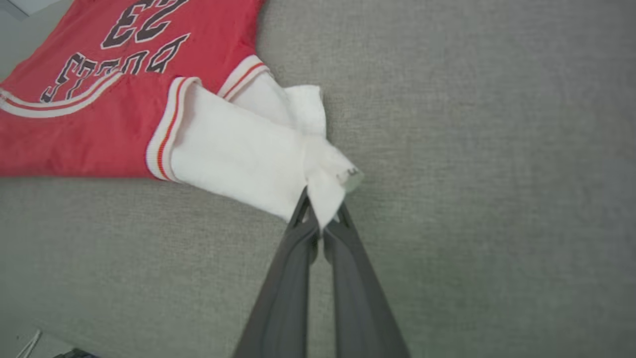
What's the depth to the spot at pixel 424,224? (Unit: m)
About 0.119 meters
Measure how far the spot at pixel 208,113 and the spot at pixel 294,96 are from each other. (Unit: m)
About 0.051 meters
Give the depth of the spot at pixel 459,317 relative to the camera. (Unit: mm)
About 105 millimeters
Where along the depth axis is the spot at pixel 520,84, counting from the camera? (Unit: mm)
About 131 millimeters
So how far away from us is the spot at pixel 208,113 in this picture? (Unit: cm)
About 14.0 centimeters
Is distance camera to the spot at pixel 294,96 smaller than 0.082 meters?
No
